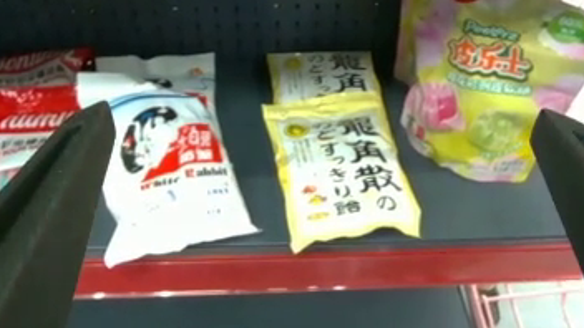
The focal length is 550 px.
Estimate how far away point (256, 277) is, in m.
0.495
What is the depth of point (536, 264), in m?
0.526
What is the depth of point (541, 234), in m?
0.524
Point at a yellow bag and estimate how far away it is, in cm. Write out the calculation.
Pixel: (335, 173)
Edges: (281, 183), (396, 158)
Span in pixels = sqrt((396 - 281)^2 + (183 - 158)^2) = 118 px
True span ≈ 12.0 cm
Depth = focal length * true span / span in pixels = 550 * 12.0 / 118 = 55.9 cm
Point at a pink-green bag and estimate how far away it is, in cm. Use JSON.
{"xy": [485, 57], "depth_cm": 49.9}
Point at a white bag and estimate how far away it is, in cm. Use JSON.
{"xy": [163, 156], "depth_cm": 51.1}
